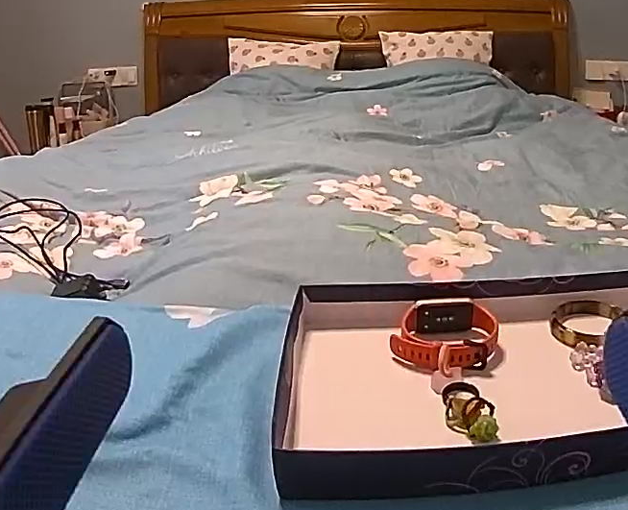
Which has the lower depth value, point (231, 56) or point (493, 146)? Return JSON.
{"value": "point (493, 146)"}
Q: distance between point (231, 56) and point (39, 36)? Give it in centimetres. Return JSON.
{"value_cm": 106}
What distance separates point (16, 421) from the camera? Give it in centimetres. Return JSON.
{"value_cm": 8}
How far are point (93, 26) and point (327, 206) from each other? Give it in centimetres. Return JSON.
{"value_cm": 216}
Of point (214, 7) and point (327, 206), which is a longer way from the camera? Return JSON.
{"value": "point (214, 7)"}
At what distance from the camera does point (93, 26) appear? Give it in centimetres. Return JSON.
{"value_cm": 243}
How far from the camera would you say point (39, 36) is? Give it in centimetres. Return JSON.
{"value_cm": 247}
